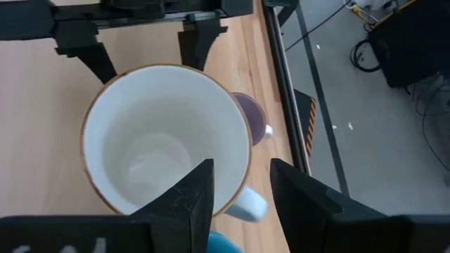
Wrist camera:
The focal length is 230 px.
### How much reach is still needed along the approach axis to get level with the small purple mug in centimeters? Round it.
about 23 cm

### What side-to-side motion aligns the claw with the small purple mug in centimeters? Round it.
right by 5 cm

